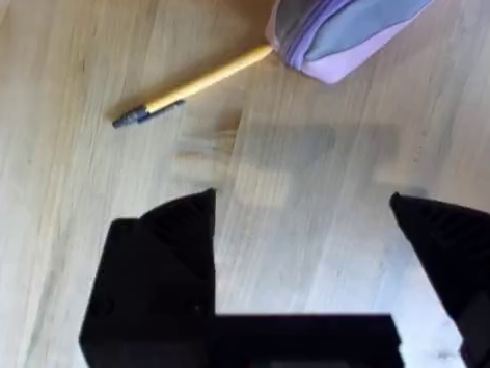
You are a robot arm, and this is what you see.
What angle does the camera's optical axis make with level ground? ~84°
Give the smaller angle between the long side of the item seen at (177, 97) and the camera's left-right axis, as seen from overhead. ~24°
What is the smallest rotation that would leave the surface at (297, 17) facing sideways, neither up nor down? ~39°
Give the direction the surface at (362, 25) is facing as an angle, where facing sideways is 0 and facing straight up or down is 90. ~15°
